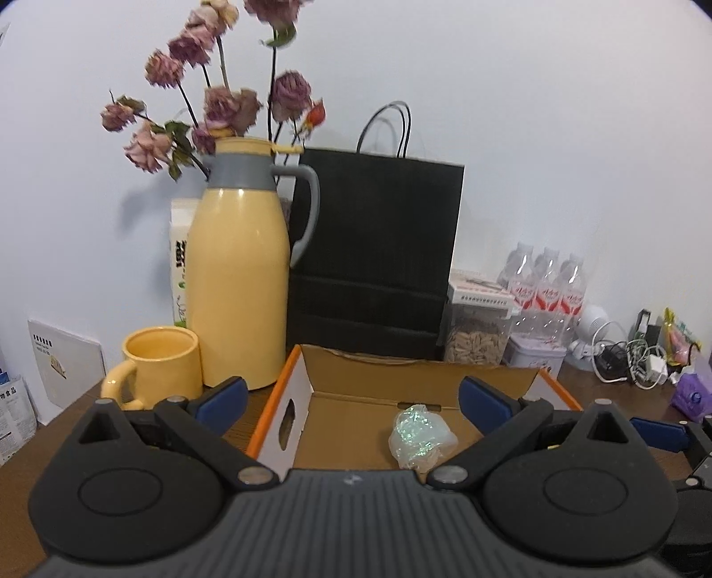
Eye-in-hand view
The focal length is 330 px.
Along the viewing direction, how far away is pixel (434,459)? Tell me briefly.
Pixel (434,459) appears at a camera distance of 27.1 cm.

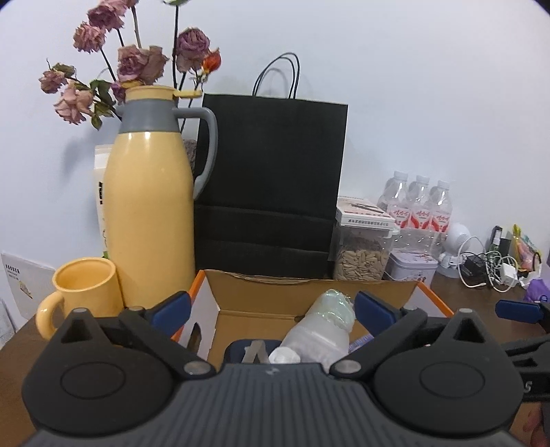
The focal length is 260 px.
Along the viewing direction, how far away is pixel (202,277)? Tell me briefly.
Pixel (202,277) appears at a camera distance of 31.9 cm.

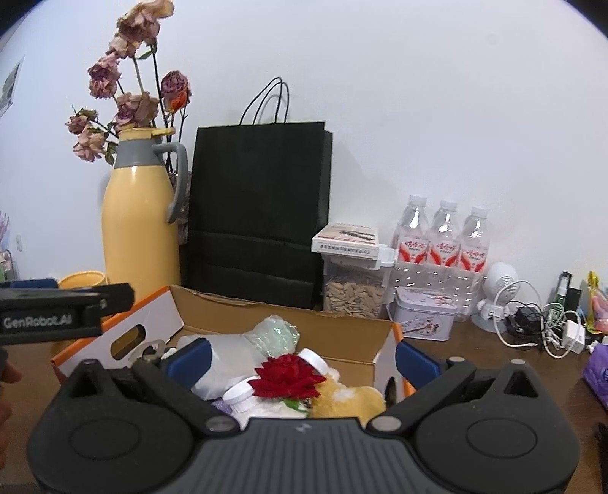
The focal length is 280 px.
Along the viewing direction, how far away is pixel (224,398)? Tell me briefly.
Pixel (224,398) appears at a camera distance of 23.4 cm.

